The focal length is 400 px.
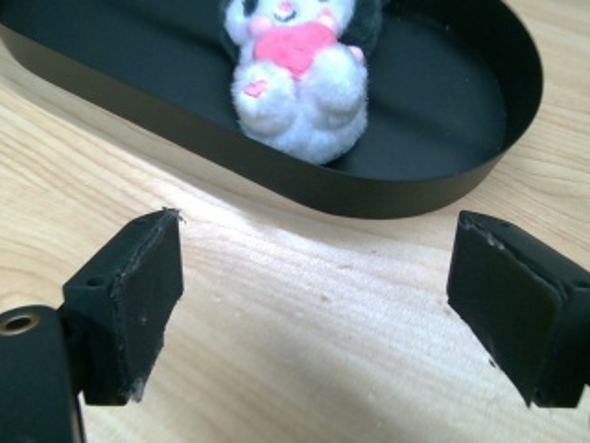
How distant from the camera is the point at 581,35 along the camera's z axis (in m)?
0.24

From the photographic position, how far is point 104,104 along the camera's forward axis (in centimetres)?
19.0

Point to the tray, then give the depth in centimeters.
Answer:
[410,191], 15.4 centimeters

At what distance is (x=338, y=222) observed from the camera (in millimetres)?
172

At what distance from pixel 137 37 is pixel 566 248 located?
235 mm

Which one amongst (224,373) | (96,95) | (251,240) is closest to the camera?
(224,373)

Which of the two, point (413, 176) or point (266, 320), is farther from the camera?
point (413, 176)

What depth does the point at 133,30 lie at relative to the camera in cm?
21.9

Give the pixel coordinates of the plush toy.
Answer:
(299,78)

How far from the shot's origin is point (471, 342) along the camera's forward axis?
0.496 feet

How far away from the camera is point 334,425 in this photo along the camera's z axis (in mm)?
134

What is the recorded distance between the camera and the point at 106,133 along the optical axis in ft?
0.61

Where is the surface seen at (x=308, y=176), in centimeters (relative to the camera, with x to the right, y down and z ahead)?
(0.5, -1.7, 15.5)

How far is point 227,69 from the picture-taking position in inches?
8.23

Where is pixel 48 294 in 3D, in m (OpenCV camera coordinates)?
(-0.094, 0.028, 0.149)

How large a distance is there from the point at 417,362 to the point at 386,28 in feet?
0.60

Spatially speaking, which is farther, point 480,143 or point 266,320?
point 480,143

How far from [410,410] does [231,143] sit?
0.12m

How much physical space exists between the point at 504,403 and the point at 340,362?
2.30 inches
